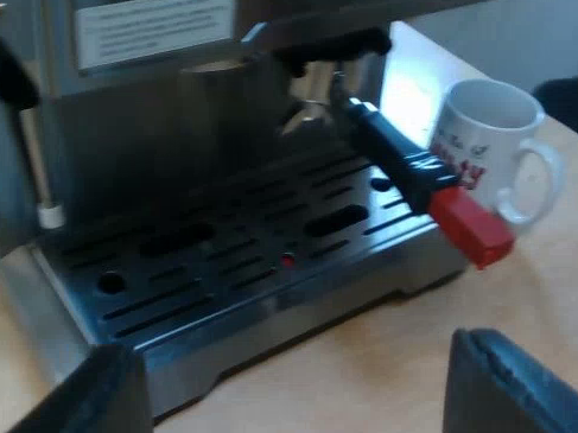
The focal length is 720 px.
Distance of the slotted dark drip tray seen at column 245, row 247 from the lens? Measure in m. 0.486
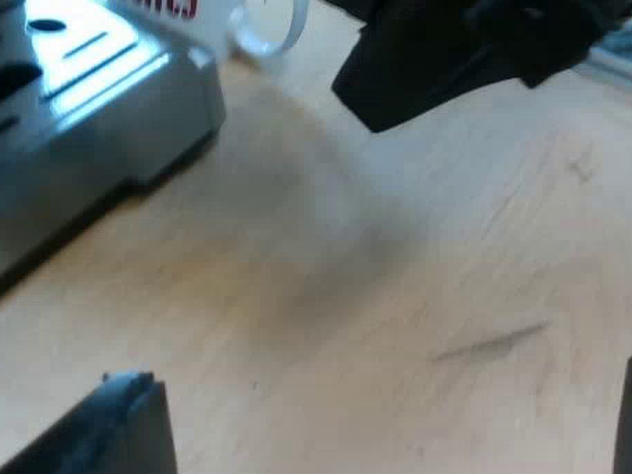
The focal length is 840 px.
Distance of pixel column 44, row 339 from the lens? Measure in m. 0.351
